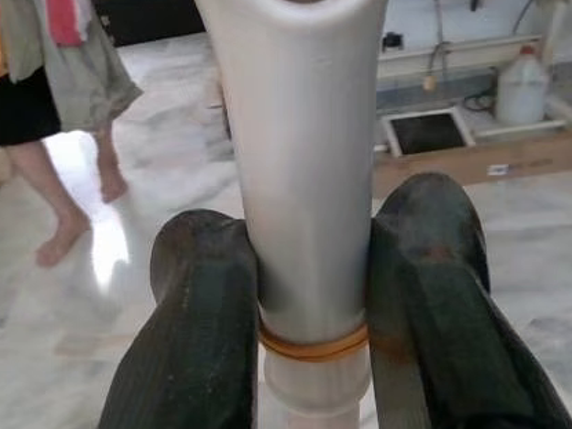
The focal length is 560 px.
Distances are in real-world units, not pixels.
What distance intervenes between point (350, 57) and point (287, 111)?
0.42 inches

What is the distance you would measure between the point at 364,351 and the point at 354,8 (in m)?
0.066

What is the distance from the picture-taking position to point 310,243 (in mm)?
87

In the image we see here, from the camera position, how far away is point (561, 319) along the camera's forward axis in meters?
1.124

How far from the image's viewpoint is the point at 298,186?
0.081m

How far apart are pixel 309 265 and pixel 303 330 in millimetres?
15

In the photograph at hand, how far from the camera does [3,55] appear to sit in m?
1.375

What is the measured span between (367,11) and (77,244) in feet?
5.316

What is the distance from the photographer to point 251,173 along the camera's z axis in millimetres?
84

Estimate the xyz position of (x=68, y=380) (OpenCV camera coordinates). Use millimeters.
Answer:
(-447, 339, 1146)

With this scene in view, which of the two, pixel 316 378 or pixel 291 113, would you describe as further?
pixel 316 378

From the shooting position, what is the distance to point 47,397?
1.109 meters

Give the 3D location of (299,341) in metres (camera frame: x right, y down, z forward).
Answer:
(0.002, 0.022, 0.100)

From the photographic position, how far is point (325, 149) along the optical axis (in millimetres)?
78

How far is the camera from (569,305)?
1.151m

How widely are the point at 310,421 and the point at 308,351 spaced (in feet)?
0.088

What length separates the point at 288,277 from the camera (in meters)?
0.092

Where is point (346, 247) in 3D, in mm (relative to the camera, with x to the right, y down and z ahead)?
(10, 5, 90)

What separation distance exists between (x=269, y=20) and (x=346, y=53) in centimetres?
1.1
